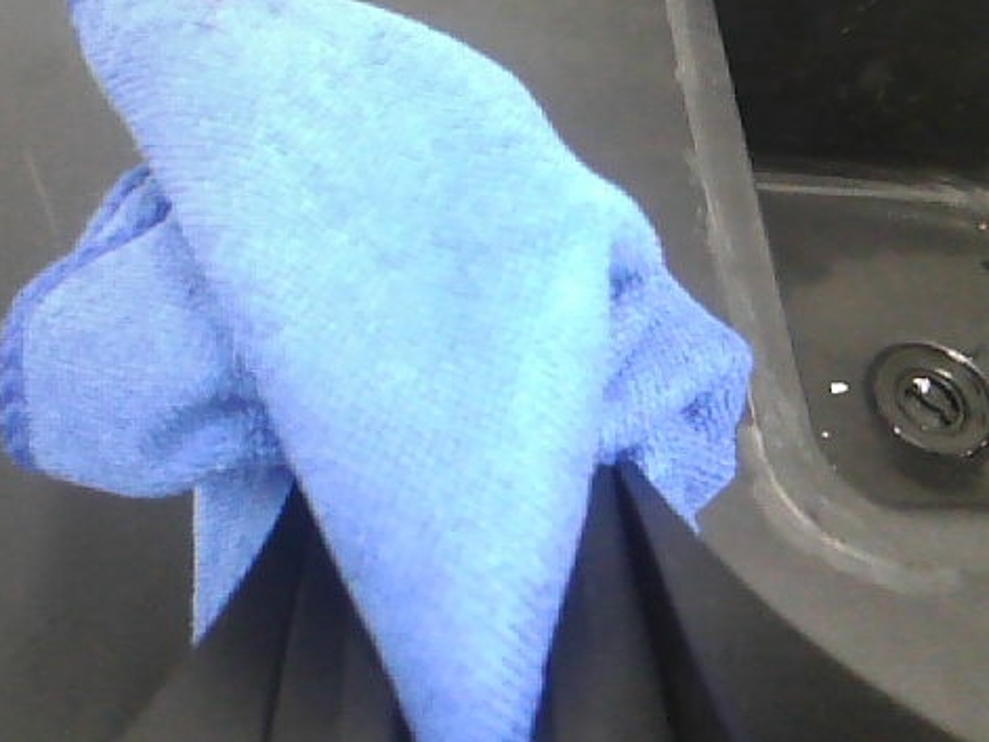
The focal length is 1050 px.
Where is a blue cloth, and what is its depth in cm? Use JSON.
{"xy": [364, 339], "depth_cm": 10.8}
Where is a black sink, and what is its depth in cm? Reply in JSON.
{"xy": [931, 213], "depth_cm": 84.4}
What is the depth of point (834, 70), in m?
0.744
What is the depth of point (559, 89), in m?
0.478
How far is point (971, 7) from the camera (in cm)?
70.6
